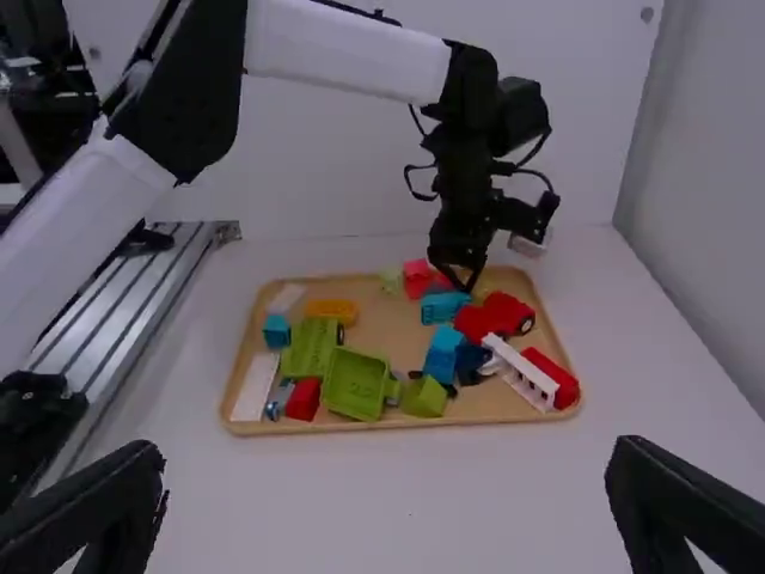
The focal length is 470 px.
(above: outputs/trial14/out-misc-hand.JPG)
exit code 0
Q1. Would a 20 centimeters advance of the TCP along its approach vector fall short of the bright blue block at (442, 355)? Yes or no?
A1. Yes.

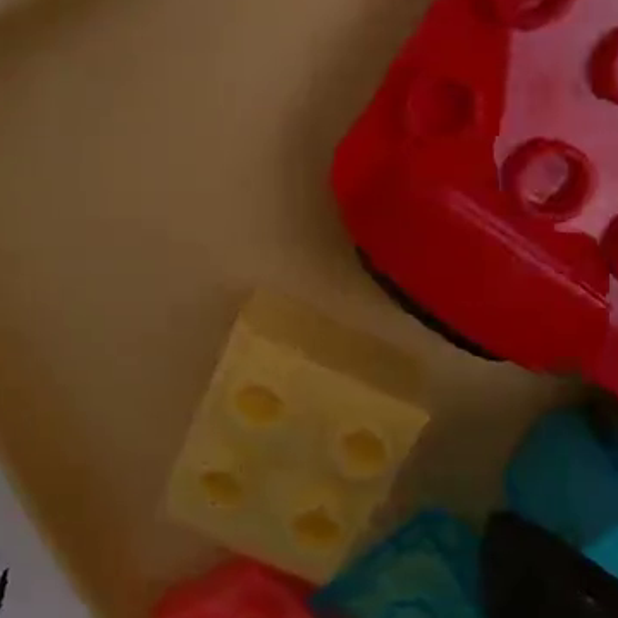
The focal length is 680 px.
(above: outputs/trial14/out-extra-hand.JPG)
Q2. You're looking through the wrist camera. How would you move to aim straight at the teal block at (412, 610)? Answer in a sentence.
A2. Shift it 3.1 centimeters right and 3.0 centimeters down.

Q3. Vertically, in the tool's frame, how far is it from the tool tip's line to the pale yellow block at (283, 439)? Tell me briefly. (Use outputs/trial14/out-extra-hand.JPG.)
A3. Target offset 0.5 centimeters up.

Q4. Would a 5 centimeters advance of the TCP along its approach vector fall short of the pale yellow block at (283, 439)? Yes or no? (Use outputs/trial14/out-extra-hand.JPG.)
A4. No.

